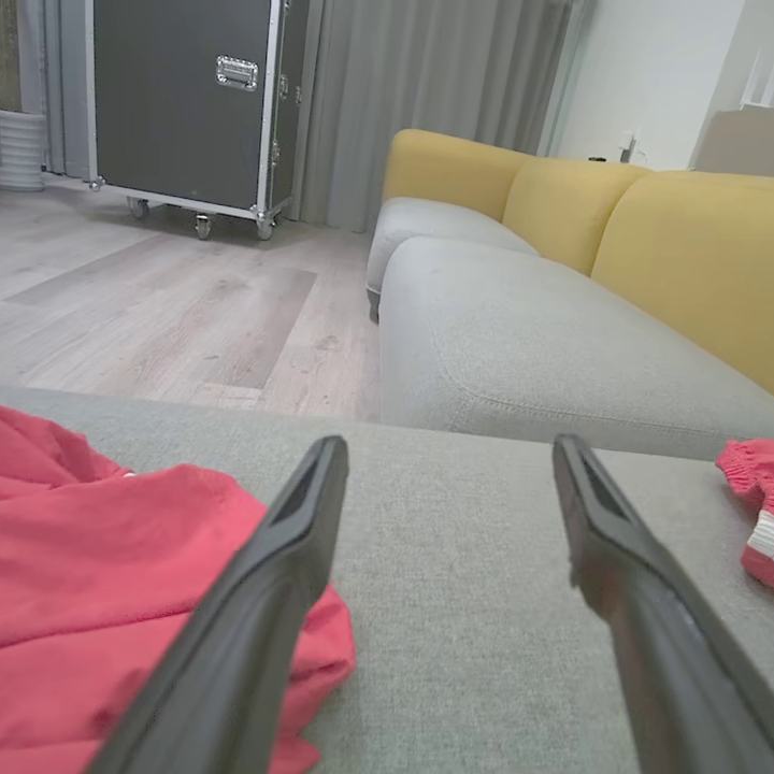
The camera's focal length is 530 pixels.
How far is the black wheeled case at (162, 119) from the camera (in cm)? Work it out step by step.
Real size ≈ 72.1 cm
Edge pixels: (96, 119), (280, 120)
Size in the image = √((280 − 96)² + (120 − 119)²) = 184 px
Depth = focal length × real size ÷ size in the image = 530 × 72.1 ÷ 184 = 207.7 cm
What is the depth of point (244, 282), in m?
1.861
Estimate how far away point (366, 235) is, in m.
3.245
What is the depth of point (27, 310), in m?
1.289
